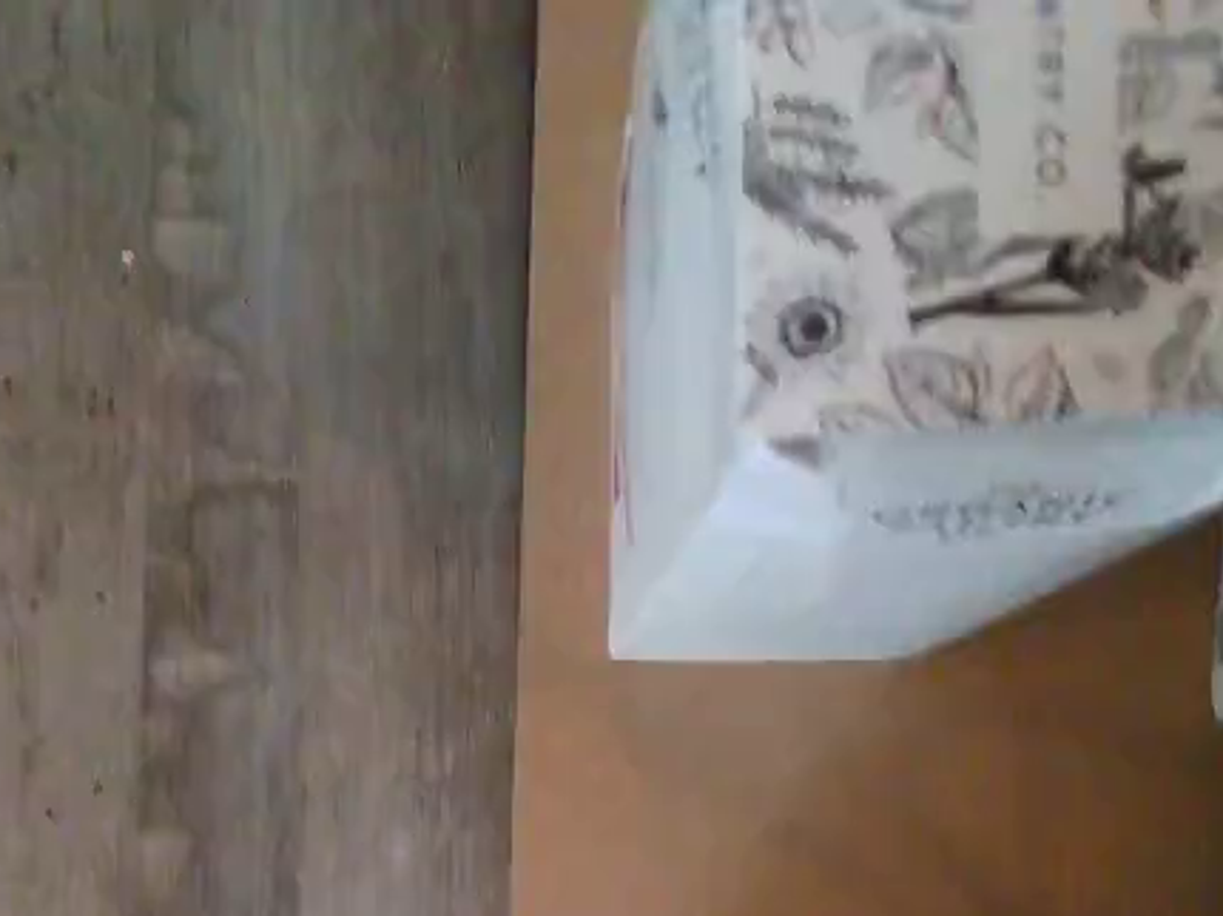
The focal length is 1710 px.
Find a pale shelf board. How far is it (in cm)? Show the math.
Location: (826, 854)
Edge pixels: (519, 682), (1207, 682)
Apparent size = 1207 - 519 = 688 px
Physical size ≈ 14.4 cm
Distance from the camera = focal length · physical size / apparent size = 1710 · 14.4 / 688 = 35.8 cm
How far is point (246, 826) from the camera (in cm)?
42.9
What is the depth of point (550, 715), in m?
0.36
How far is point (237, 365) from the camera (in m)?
0.44
